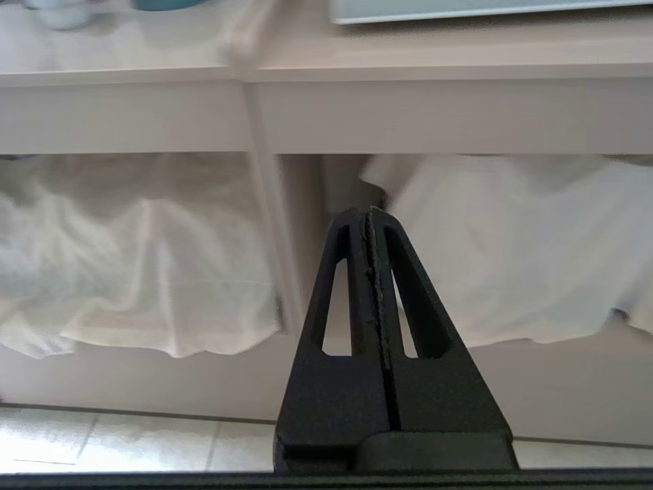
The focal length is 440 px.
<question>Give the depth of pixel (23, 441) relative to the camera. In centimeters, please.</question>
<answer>approximately 111.6 cm</answer>
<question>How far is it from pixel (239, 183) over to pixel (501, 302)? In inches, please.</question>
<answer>approximately 19.4 in</answer>
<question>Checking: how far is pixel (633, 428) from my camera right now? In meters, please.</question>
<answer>approximately 0.942 m</answer>
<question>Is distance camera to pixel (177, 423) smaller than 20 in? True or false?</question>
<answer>false</answer>
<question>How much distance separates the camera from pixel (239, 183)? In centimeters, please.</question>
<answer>approximately 78.0 cm</answer>
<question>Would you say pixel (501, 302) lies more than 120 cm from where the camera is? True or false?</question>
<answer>false</answer>
